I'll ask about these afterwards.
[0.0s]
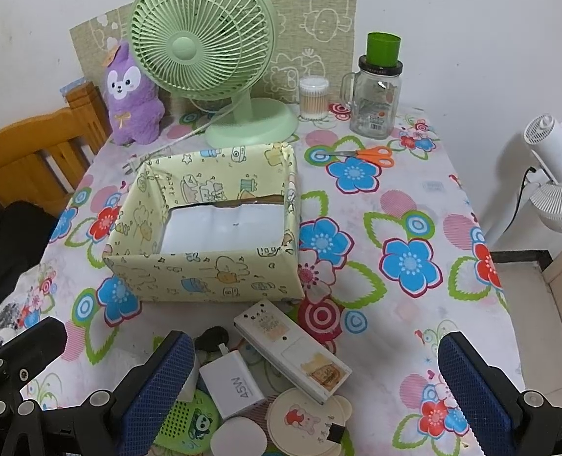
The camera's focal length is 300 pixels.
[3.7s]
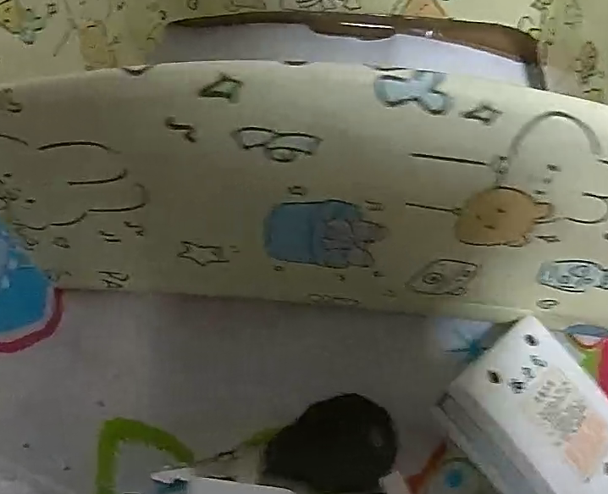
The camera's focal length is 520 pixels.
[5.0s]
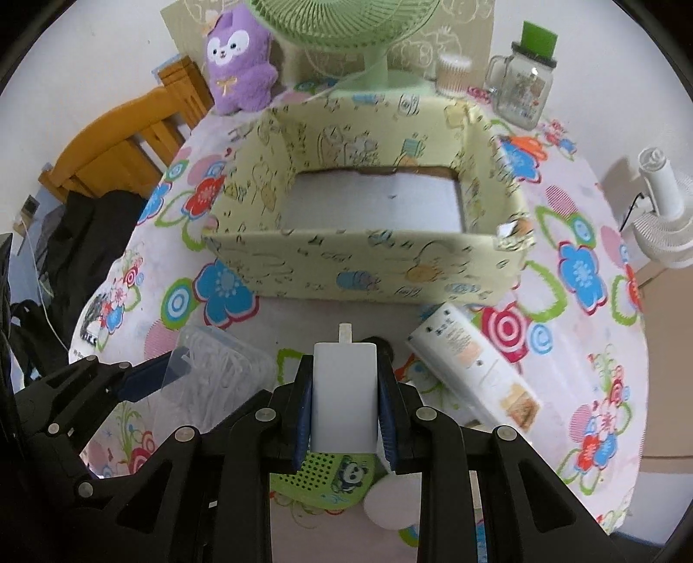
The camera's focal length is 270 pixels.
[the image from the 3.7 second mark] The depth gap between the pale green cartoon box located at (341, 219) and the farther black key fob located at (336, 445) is 26 millimetres.
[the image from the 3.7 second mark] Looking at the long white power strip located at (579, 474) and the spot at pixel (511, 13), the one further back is the spot at pixel (511, 13).
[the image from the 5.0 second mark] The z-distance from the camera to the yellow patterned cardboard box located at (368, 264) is 147 millimetres.
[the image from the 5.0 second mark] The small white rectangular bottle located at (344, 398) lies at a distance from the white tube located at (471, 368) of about 113 millimetres.
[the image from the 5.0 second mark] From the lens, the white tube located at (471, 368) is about 165 millimetres away.
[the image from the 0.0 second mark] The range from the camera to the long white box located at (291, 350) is 267 millimetres.
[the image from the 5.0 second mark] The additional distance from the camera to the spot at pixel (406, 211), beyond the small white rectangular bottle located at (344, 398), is 145 millimetres.
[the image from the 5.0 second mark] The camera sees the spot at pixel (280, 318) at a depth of 223 millimetres.
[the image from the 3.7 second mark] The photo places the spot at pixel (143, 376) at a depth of 160 millimetres.
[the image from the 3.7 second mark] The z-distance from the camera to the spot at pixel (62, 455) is 146 millimetres.
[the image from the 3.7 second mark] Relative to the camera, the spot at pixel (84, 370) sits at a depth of 161 millimetres.
